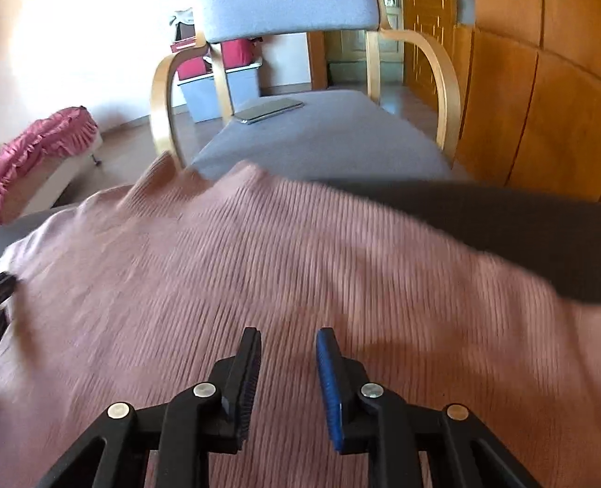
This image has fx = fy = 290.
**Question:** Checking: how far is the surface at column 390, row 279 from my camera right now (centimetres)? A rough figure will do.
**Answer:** Approx. 15 centimetres

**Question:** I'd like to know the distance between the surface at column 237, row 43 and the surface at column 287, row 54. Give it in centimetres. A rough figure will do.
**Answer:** Approx. 58 centimetres

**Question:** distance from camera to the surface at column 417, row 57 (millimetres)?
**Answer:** Approx. 1767 millimetres

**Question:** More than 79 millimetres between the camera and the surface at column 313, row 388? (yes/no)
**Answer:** Yes

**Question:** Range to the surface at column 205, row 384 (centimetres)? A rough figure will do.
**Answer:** Approx. 8 centimetres

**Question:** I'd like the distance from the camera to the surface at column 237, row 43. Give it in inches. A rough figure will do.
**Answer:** Approx. 58 inches

